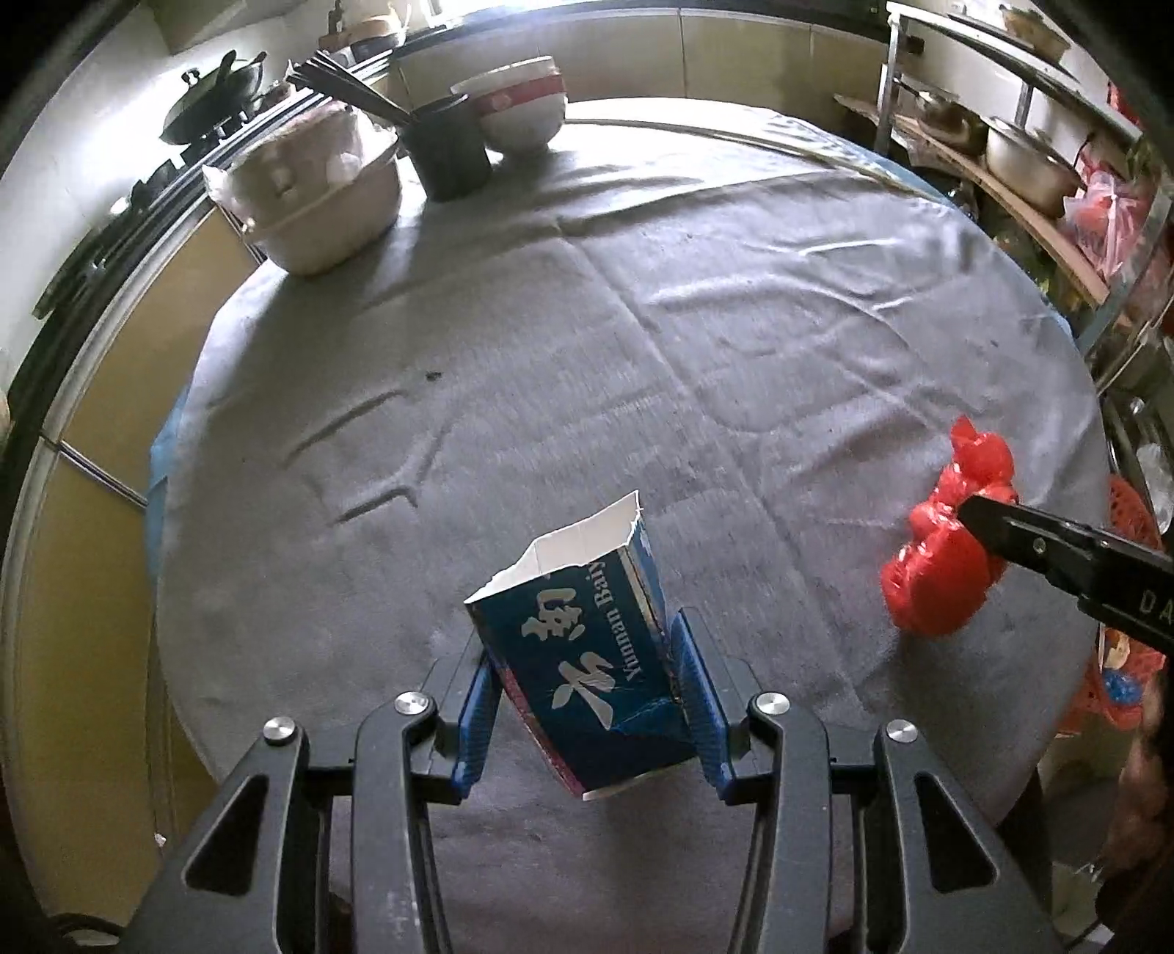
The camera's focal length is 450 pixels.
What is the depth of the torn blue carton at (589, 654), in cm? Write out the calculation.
Real size ~ 4.3 cm
Endpoints: (504, 689), (666, 624)
Size in the image = sqrt((666 - 504)**2 + (689 - 624)**2) = 175 px
Depth = focal length * real size / size in the image = 450 * 4.3 / 175 = 11.1 cm
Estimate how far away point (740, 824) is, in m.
0.140
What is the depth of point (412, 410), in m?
0.247
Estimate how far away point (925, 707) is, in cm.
14.3
